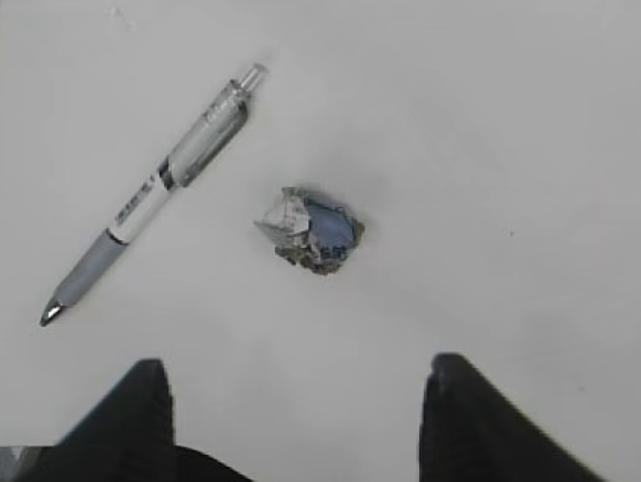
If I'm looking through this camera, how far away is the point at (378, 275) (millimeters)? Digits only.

314

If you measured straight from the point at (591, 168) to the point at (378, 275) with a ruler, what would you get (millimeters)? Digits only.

94

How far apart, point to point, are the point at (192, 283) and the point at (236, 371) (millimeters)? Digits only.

44

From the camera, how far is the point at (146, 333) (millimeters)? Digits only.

333

